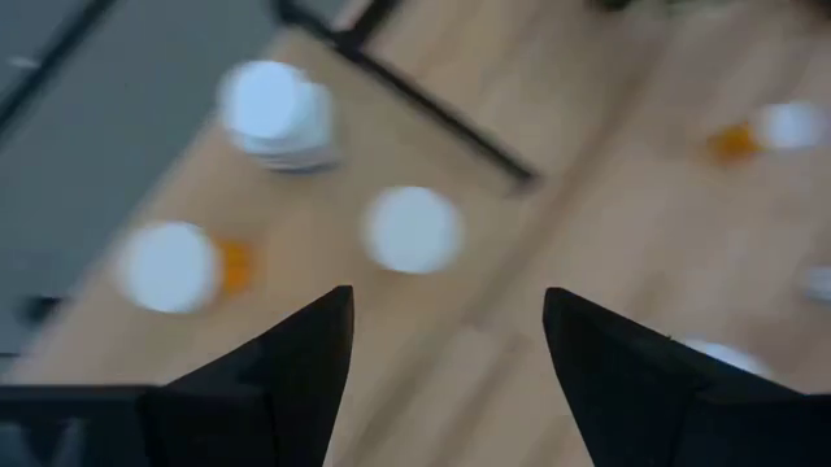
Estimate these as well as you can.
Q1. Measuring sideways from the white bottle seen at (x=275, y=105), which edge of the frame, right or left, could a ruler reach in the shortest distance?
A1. left

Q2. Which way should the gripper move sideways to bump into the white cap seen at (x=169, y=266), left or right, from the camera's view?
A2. left

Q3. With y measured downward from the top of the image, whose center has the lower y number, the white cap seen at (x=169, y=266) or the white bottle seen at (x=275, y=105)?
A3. the white bottle

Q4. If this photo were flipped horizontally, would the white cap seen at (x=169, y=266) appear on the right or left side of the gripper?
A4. right

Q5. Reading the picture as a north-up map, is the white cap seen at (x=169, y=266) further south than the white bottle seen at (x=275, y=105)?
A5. yes

